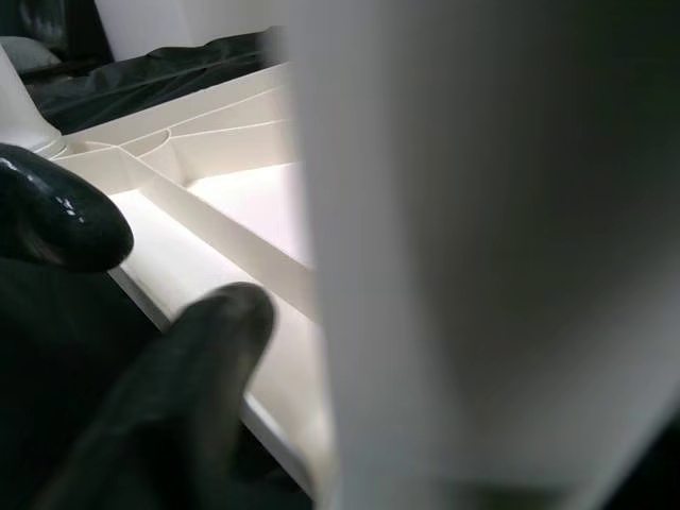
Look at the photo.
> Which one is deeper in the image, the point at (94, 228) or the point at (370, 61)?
the point at (94, 228)
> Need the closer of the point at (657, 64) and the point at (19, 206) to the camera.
the point at (657, 64)
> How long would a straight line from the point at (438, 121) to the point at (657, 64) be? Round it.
0.02 meters
